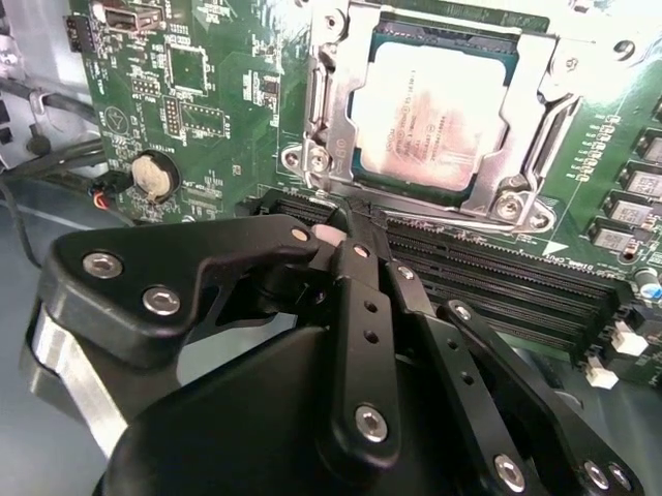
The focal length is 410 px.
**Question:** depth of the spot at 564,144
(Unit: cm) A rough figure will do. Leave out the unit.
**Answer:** 13

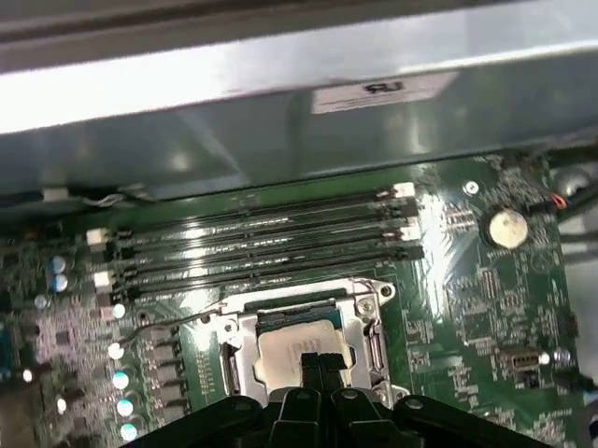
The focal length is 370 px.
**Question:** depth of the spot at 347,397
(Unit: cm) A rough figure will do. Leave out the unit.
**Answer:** 11

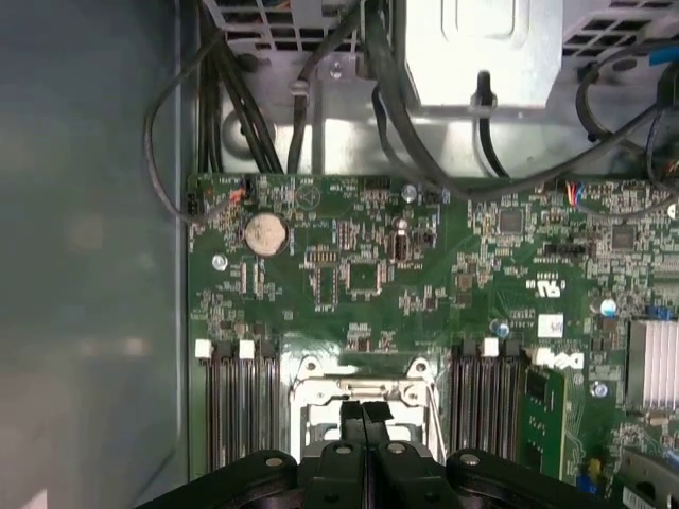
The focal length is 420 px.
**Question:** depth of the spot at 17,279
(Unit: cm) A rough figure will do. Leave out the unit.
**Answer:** 10

